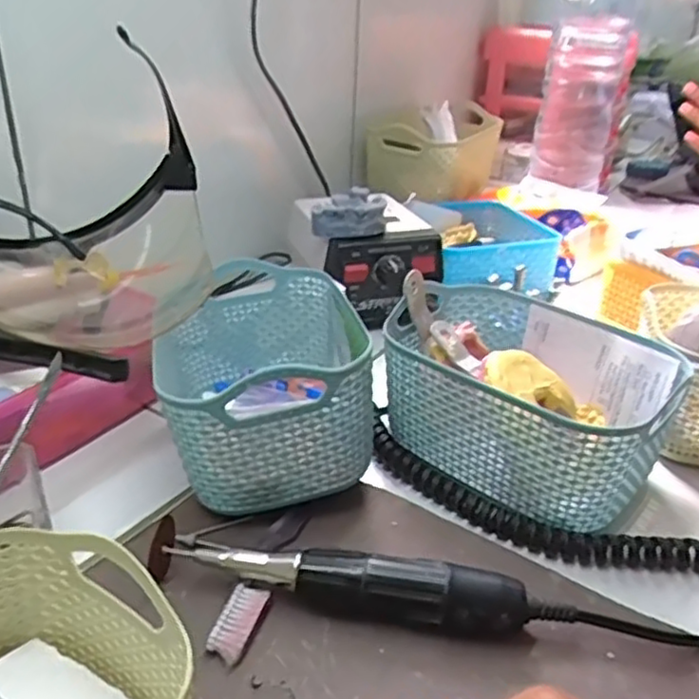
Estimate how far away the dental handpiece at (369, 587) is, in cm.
33.4
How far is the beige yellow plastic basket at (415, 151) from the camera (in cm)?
80.9
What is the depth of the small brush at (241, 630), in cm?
32.0
